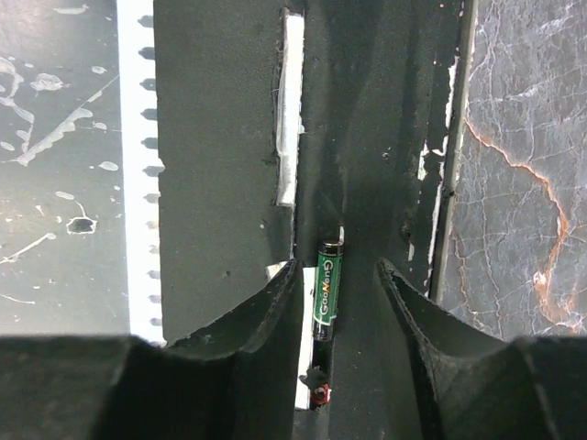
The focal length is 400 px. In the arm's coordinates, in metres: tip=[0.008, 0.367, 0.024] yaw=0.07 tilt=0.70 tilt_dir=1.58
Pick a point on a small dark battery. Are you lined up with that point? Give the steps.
Small dark battery: at (329, 252)
Going straight down, the gripper lands at: (337, 255)
Gap right in the picture ≈ -0.004 m
Gap up in the picture ≈ 0.001 m
Picture right, in the arm's axes = (cos(yaw), sin(yaw)) = (cos(0.07), sin(0.07)) = (0.998, 0.070)
Picture up, in the arm's axes = (-sin(yaw), cos(yaw)) = (-0.070, 0.998)
Move = gap right × picture right + gap up × picture up = -0.004 × (0.998, 0.070) + 0.001 × (-0.070, 0.998) = (-0.004, 0.001) m
Target = tip + move = (0.008, 0.367) + (-0.004, 0.001) = (0.004, 0.368) m
Length of the move = √((-0.004)² + 0.001²) = 0.004 m
Lined up (within 0.02 m)? 0.004 < 0.02, so yes
